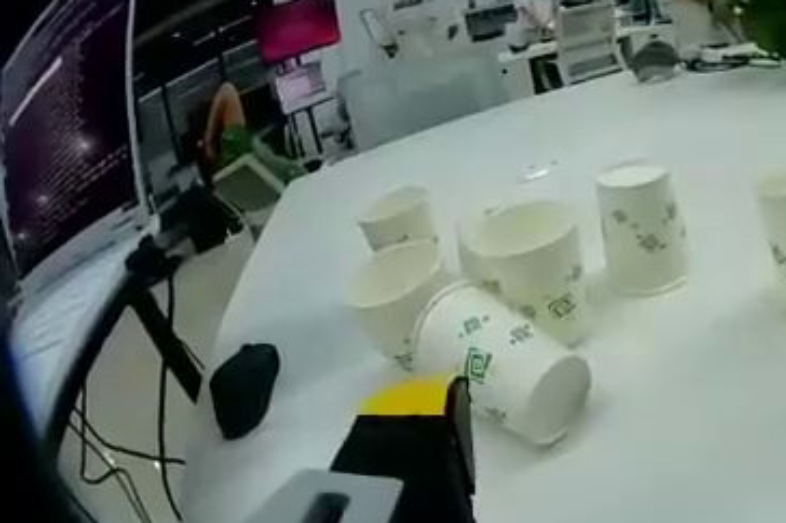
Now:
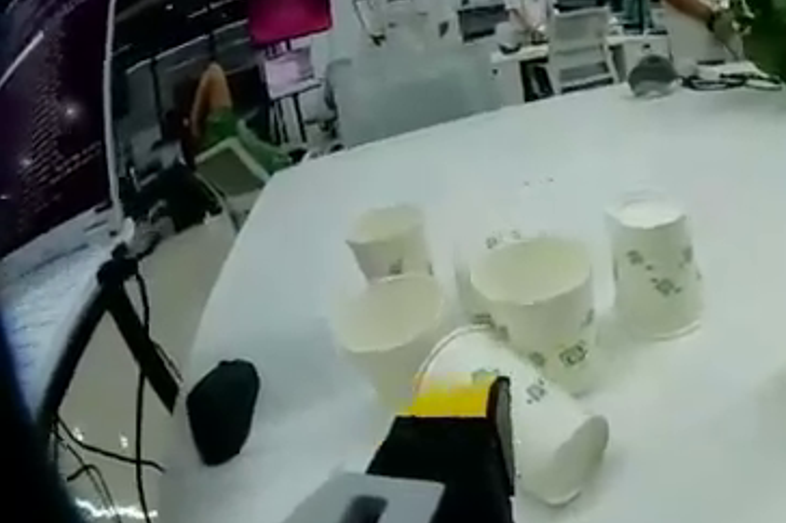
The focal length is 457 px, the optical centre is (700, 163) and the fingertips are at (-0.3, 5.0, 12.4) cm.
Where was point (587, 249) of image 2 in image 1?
[574, 211]
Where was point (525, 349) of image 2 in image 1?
[516, 301]
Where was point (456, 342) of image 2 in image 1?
[450, 296]
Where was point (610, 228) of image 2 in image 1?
[599, 194]
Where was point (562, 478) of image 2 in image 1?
[547, 420]
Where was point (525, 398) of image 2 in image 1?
[509, 340]
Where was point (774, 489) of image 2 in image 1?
[748, 422]
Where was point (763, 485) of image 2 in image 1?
[738, 419]
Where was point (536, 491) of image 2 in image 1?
[523, 433]
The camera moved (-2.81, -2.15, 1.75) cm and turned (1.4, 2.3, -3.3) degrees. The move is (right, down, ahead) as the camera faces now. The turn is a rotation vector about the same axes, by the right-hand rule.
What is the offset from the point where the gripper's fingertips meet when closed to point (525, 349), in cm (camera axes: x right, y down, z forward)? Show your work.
Match in image 1: (516, 301)
Lens distortion: too large to triangulate
Depth by eye ≈ 22.3 cm
Right of the camera ≈ -9.6 cm
Down from the camera ≈ 10.2 cm
From the fingertips = (right, down, depth) - fingertips = (-9.6, 10.2, 22.3) - (-0.3, 5.0, 12.4) = (-9.3, 5.2, 9.9) cm
Between the fingers? no
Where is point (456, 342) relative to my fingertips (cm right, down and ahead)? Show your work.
Match in image 1: (450, 296)
Lens distortion: too large to triangulate
Depth by eye ≈ 19.7 cm
Right of the camera ≈ -12.5 cm
Down from the camera ≈ 9.2 cm
From the fingertips = (right, down, depth) - fingertips = (-12.5, 9.2, 19.7) - (-0.3, 5.0, 12.4) = (-12.2, 4.2, 7.3) cm
Between the fingers? no
